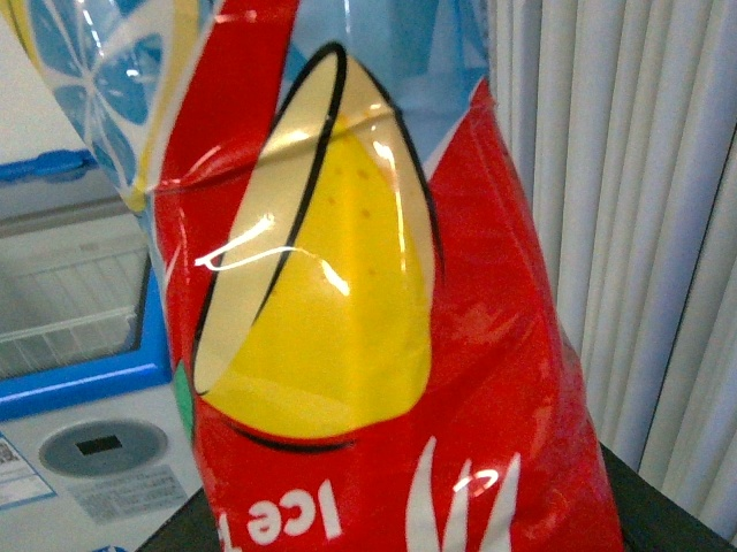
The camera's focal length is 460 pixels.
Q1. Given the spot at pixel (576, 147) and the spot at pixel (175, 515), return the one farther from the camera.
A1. The spot at pixel (576, 147).

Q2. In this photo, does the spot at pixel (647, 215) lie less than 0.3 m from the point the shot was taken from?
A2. No.

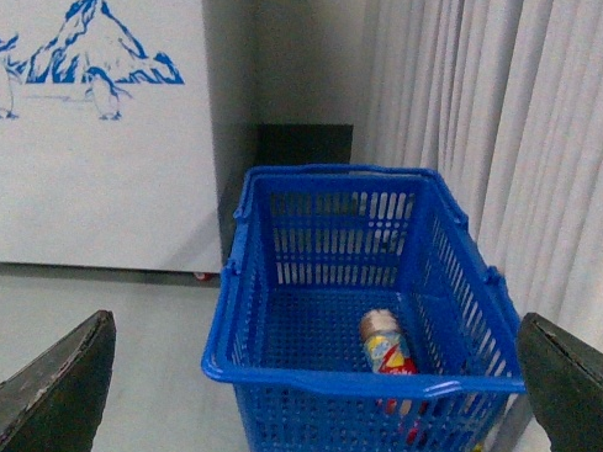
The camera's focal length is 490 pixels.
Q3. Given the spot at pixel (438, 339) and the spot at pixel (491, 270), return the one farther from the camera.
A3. The spot at pixel (438, 339).

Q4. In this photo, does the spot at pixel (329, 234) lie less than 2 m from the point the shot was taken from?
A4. Yes.

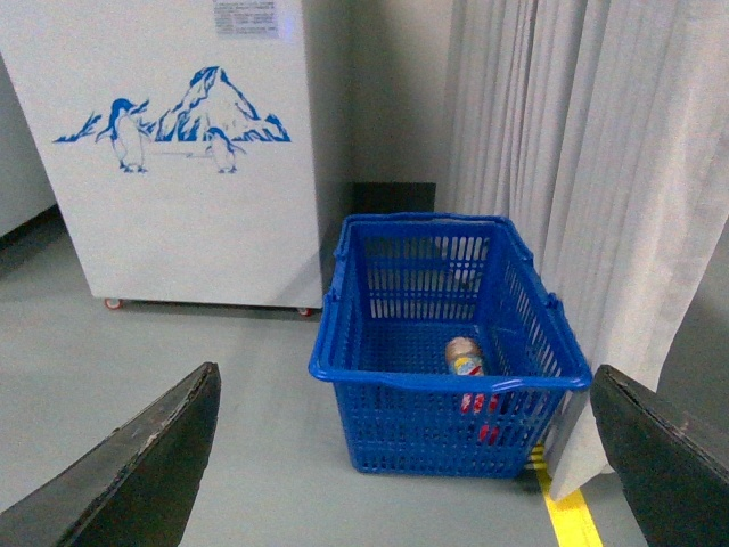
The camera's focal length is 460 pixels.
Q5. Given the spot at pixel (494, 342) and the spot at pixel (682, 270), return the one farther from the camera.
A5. The spot at pixel (494, 342).

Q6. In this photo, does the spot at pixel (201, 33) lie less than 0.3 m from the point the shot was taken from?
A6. No.

